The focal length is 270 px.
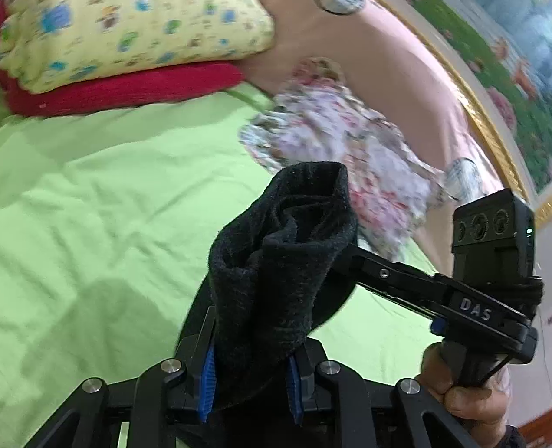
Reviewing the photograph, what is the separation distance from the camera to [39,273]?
0.465 feet

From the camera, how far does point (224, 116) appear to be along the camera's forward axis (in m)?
0.466

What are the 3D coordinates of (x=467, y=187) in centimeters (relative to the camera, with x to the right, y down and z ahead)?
(50.0, -10.5, 56.2)

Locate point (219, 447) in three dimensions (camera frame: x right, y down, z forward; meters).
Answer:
(-0.040, 0.172, 0.150)

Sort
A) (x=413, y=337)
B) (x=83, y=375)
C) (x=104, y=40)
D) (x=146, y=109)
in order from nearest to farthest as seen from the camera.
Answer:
(x=83, y=375) → (x=104, y=40) → (x=146, y=109) → (x=413, y=337)

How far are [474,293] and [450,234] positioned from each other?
0.632m

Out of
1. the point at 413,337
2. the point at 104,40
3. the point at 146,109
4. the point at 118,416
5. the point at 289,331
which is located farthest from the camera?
the point at 413,337

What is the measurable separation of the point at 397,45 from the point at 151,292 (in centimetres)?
61.9

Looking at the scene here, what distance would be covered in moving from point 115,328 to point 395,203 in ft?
1.711

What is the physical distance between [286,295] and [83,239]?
19.6 centimetres

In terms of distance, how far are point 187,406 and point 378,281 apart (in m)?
0.117

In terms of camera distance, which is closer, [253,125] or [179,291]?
[179,291]

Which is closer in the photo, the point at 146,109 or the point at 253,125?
the point at 146,109

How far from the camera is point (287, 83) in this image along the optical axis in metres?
0.534

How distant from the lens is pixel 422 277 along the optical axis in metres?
0.126

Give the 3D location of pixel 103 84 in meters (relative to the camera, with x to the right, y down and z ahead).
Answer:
(-0.211, -0.184, 0.254)

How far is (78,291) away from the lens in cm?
16.0

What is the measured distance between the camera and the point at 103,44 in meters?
0.186

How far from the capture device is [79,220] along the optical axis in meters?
0.190

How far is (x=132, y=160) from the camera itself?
0.876 ft

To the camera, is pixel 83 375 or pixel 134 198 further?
pixel 134 198

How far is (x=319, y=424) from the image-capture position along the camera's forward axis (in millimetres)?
64

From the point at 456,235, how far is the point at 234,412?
0.787 ft
